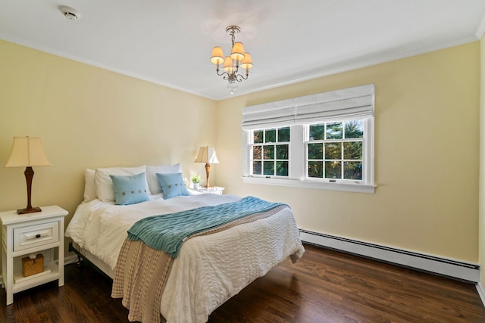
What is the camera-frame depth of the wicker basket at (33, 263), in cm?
220.3
